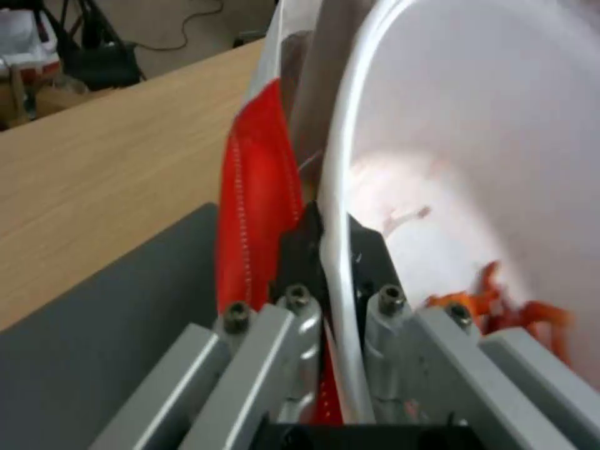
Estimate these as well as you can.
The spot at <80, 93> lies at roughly 152 centimetres from the camera.
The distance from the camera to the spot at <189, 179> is 45 centimetres.
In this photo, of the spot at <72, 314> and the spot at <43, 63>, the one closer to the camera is the spot at <72, 314>.
